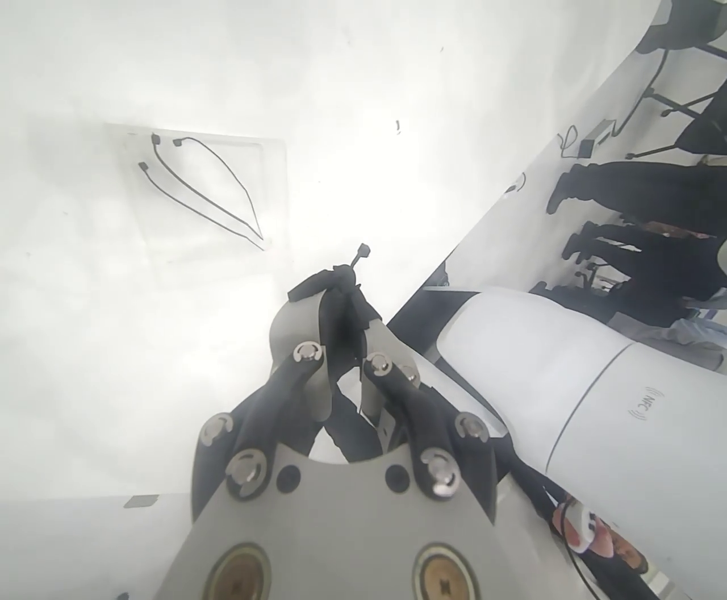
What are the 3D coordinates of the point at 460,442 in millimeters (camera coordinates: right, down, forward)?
(31, 40, 71)

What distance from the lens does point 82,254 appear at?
0.17 metres

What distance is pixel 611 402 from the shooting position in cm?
27.5

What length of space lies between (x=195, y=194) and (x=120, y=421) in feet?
0.72

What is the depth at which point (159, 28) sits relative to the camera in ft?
0.48

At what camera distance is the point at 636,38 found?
0.41 meters

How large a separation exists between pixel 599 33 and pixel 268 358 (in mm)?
627

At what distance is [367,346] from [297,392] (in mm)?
32

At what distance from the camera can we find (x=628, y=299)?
2.15 m

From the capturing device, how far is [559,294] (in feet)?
8.53

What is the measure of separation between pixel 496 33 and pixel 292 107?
0.25 m

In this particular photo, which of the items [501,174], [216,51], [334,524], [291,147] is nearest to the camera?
[334,524]

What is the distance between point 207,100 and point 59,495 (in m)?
0.36

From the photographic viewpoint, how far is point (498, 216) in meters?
1.59

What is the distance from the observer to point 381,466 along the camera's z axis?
0.06 m

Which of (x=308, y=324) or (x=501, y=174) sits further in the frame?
(x=501, y=174)

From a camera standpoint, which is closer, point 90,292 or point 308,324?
point 308,324

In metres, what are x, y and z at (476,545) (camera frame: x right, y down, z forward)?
(0.026, 0.050, 0.051)

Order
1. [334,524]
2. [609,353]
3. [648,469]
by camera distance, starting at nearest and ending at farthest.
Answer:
[334,524] < [648,469] < [609,353]

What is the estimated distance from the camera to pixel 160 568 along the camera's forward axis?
51.60 inches

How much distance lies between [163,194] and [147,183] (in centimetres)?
1.0

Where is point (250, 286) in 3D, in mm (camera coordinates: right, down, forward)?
(-95, -11, 244)

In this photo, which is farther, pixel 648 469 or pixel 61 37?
pixel 648 469
